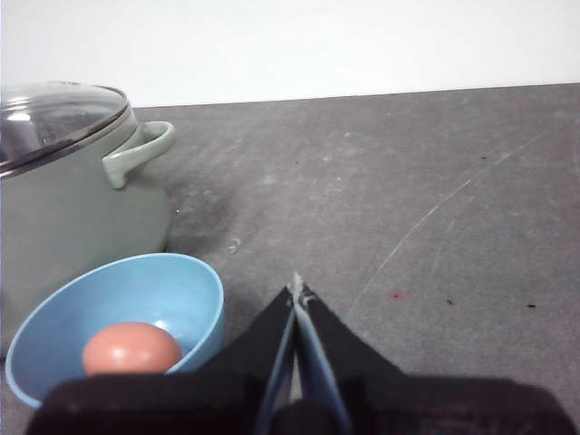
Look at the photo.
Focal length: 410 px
camera distance difference the point at (27, 24) vs the steamer at (73, 200) ... 55.0 centimeters
depth order the point at (249, 387) vs the plate at (182, 290) - farther ... the plate at (182, 290)
the brown egg at (132, 350) or the point at (388, 173) farther away ... the point at (388, 173)
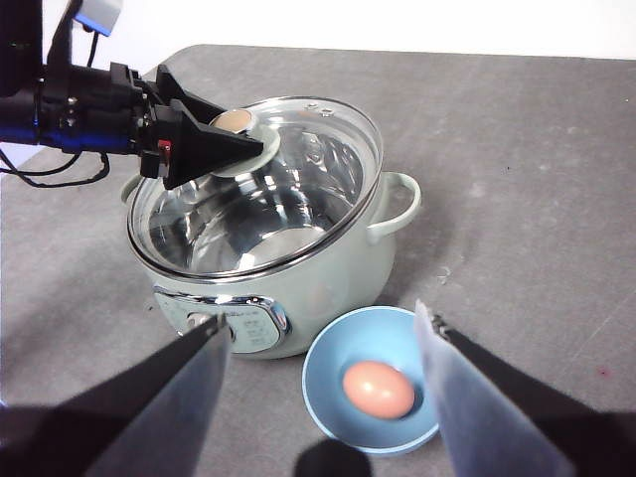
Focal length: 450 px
camera distance difference the steamer at (368, 259) vs the point at (84, 103) ... 7.9 centimeters
depth order the brown egg at (379, 390) vs the lid at (288, 190) - farther ... the lid
the point at (556, 447) or the blue plate at (324, 358) farther away ... the blue plate at (324, 358)
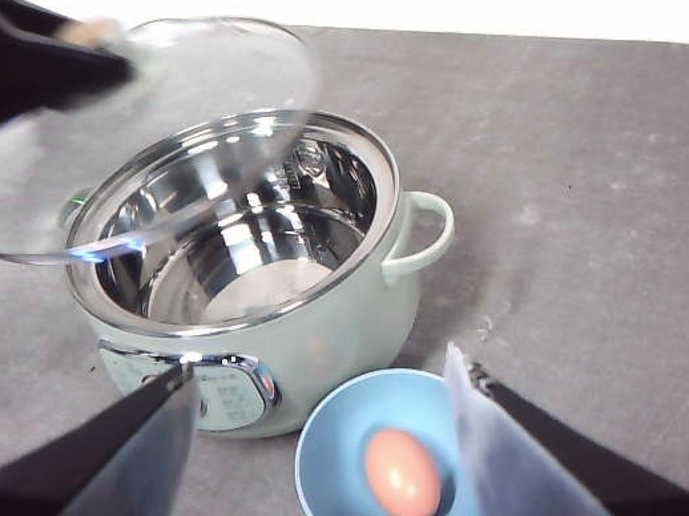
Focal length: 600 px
depth order the point at (585, 101) vs the steamer at (291, 327) - farther ... the point at (585, 101)
the point at (671, 121) or the blue plate at (337, 440) farther away ... the point at (671, 121)
